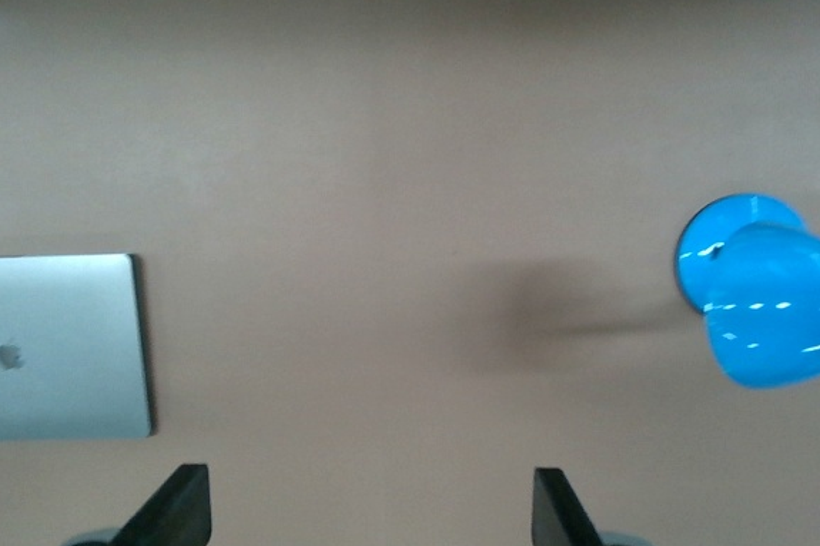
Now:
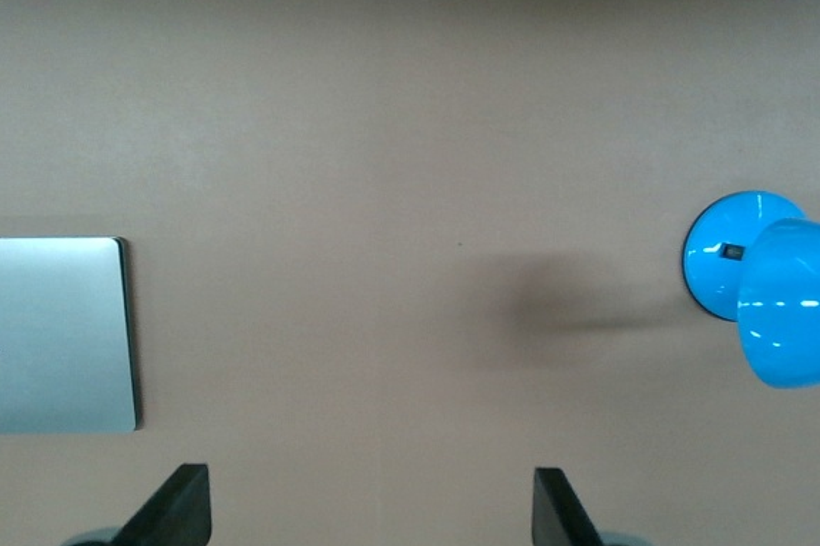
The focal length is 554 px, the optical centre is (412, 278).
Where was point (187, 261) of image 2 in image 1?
[195, 274]
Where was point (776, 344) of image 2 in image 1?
[750, 345]
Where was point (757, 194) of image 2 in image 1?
[750, 197]
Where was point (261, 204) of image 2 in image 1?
[264, 219]
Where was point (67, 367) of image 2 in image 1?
[86, 376]
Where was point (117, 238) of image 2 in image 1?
[130, 254]
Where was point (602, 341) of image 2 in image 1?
[598, 344]
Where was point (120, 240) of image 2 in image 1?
[132, 256]
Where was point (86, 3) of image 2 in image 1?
[97, 35]
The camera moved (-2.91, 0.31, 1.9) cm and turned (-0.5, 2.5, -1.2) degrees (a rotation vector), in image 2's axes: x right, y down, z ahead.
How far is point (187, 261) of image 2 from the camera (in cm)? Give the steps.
In image 1: (195, 274)
Lens distortion: small
Without the rotation = (195, 274) rotated by (0.5, -2.5, 1.2) degrees = (167, 264)
Parallax in x = 167 - 187 = -20 px
Pixels from centre = 167 - 412 = -245 px
Depth = (focal length * move right - pixels from centre * move ahead) / parallax = (554 * (-2.91) - (-245) * 1.9) / (-20) = (-1612.14 - (-465.5)) / (-20) = -1146.64 / (-20) = 57.3 cm
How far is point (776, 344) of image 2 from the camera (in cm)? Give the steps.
In image 1: (750, 345)
Lens distortion: small
Without the rotation = (750, 345) rotated by (0.5, -2.5, 1.2) degrees = (716, 345)
Parallax in x = 716 - 776 = -60 px
Pixels from centre = 716 - 412 = 304 px
Depth = (focal length * move right - pixels from centre * move ahead) / parallax = (554 * (-2.91) - 304 * 1.9) / (-60) = (-1612.14 - 577.6) / (-60) = -2189.74 / (-60) = 36.5 cm
